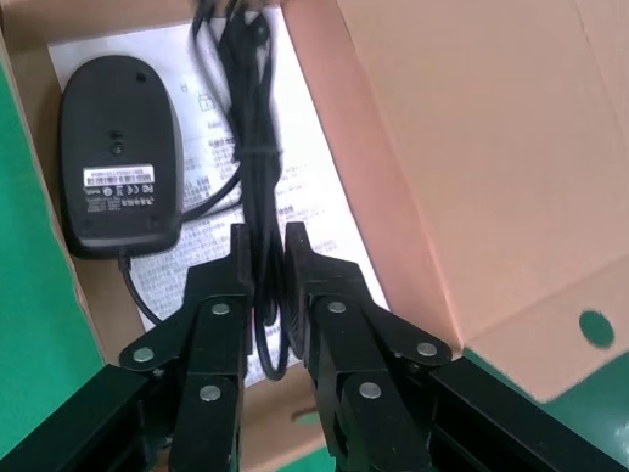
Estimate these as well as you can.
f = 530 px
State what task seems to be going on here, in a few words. Packing or unpacking a corded mouse
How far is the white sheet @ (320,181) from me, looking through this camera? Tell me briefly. About 34.0 cm.
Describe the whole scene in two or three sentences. A black two-fingered gripper reaches into an open cardboard box and holds a bundled black cable. A black computer mouse lies upside down in the box on top of a printed white sheet of paper. The box rests on a green surface.
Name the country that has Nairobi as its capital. Nairobi is the capital of Kenya.
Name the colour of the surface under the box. Green
